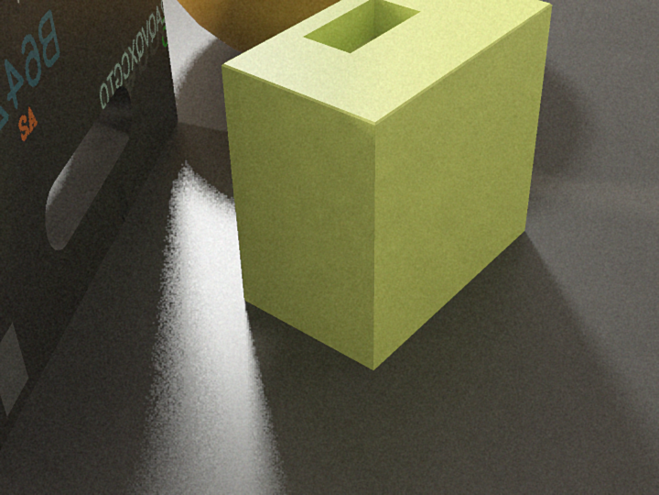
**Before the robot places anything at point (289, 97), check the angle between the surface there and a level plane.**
89 degrees

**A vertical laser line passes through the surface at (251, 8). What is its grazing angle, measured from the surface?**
11 degrees

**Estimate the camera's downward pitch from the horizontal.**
38 degrees

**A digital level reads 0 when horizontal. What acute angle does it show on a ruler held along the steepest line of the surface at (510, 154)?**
90 degrees

